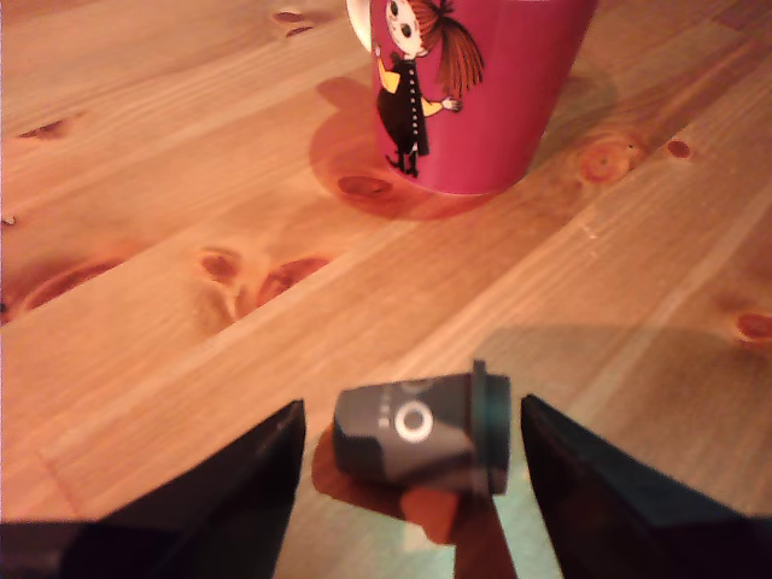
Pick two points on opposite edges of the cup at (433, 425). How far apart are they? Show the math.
Real size ~ 4.2 cm
Opposite edges: (334, 422), (509, 429)
Apparent size = sqrt((509 - 334)**2 + (429 - 422)**2) = 175 px
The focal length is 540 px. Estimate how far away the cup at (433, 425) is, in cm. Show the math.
Distance from the camera = focal length * real size / apparent size = 540 * 4.2 / 175 = 13.0 cm
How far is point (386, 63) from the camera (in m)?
0.193
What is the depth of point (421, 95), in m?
0.192
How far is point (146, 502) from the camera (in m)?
0.083
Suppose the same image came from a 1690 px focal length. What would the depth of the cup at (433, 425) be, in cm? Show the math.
Distance from the camera = focal length * real size / apparent size = 1690 * 4.2 / 175 = 40.6 cm
